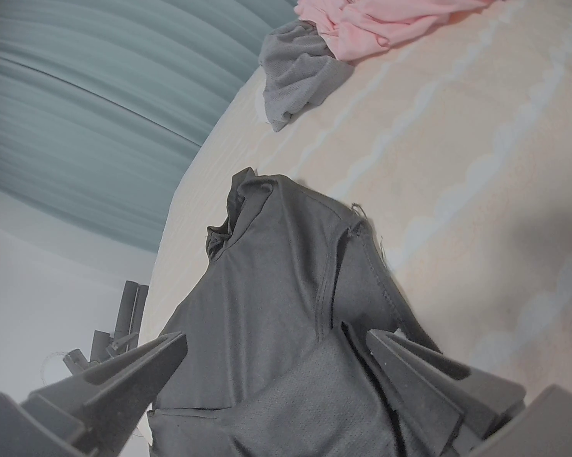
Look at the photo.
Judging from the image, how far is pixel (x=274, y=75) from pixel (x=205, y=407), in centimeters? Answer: About 45.5 centimeters.
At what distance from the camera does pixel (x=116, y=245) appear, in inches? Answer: About 79.5 inches.
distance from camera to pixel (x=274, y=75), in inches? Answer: About 9.8 inches.
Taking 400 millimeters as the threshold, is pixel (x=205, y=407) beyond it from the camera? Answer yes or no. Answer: No.
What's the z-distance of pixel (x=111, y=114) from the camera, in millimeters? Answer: About 1062 millimeters.
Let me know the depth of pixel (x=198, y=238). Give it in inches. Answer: About 16.9 inches.
